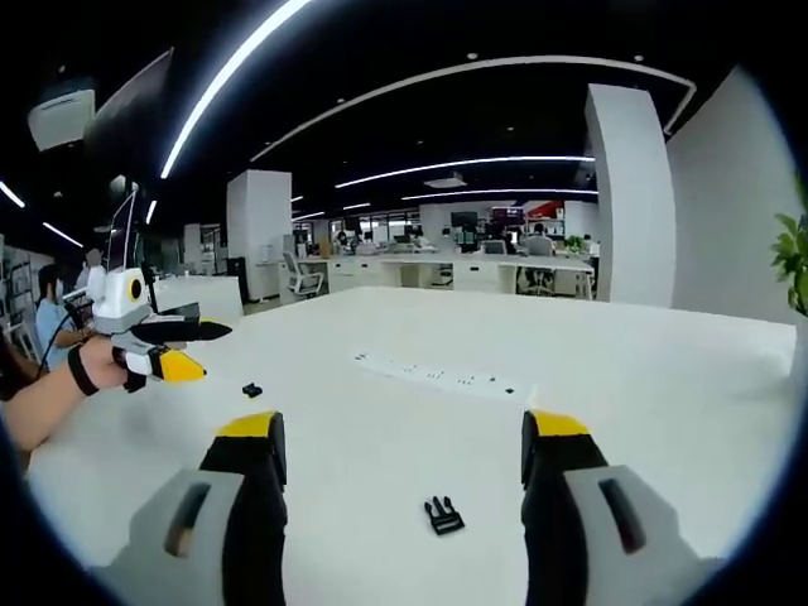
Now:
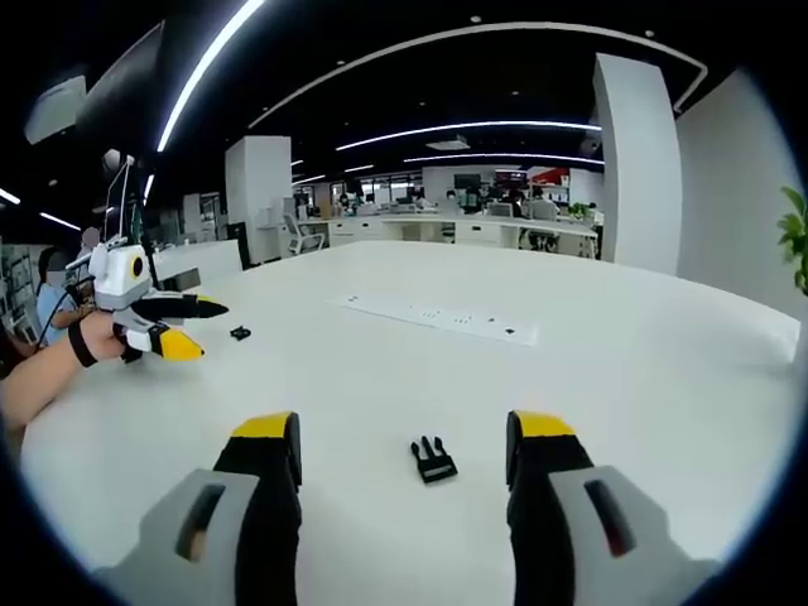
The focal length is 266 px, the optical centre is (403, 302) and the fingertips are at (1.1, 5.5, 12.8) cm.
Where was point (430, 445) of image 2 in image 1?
[440, 504]
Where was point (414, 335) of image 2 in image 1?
[420, 398]
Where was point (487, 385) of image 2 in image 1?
[491, 447]
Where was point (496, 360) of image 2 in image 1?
[499, 421]
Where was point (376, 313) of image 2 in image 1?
[383, 373]
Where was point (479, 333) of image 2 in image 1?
[481, 395]
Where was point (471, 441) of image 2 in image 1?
[477, 498]
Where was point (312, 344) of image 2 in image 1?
[322, 406]
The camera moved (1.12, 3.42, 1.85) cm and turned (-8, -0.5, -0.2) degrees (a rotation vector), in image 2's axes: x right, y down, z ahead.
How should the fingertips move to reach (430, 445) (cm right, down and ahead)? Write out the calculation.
Same point in image 1: (440, 504)
Lens distortion: too large to triangulate
Depth ≈ 14.3 cm
Right of the camera ≈ 1.6 cm
Down from the camera ≈ 8.7 cm
Offset = (right, down, depth) - fingertips = (1.6, 8.7, 14.3) - (1.1, 5.5, 12.8) = (0.5, 3.2, 1.5) cm
Between the fingers? no
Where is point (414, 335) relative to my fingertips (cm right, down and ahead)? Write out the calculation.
Same point in image 1: (420, 398)
Lens distortion: too large to triangulate
Depth ≈ 30.3 cm
Right of the camera = (x - centre x) · depth / focal length = (414 - 403) · 30.3 / 266 = 1.3 cm
Down from the camera = (y - centre y) · depth / focal length = (335 - 302) · 30.3 / 266 = 3.8 cm
Offset = (right, down, depth) - fingertips = (1.3, 3.8, 30.3) - (1.1, 5.5, 12.8) = (0.2, -1.7, 17.5) cm
Between the fingers? no
